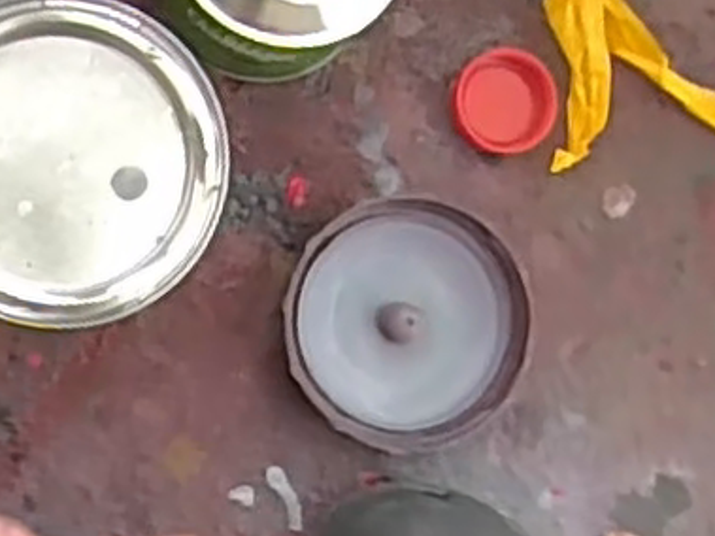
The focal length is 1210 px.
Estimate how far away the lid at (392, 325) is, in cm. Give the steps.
Edge pixels: (406, 196), (406, 454)
Physical size ≈ 11.2 cm
Apparent size = 454 − 196 = 258 px
Depth = focal length × physical size ÷ apparent size = 1210 × 11.2 ÷ 258 = 52.5 cm
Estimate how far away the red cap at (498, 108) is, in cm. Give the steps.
Edge pixels: (504, 46), (504, 156)
Physical size ≈ 5.0 cm
Apparent size = 156 − 46 = 110 px
Depth = focal length × physical size ÷ apparent size = 1210 × 5.0 ÷ 110 = 55.0 cm
